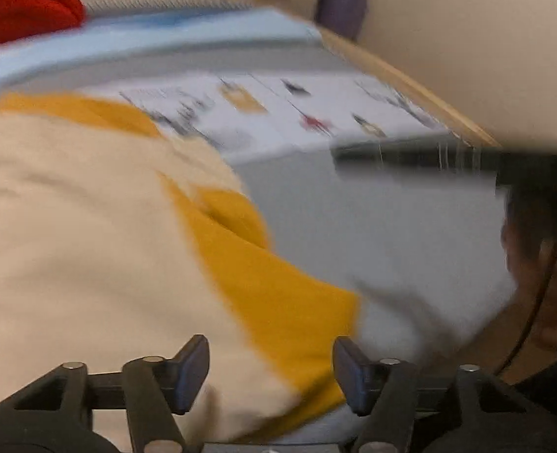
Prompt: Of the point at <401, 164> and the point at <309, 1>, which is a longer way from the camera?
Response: the point at <309, 1>

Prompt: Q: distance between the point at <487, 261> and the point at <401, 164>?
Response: 43.4 cm

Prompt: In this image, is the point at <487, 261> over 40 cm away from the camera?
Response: yes

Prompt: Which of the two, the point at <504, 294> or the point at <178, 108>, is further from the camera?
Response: the point at <178, 108>

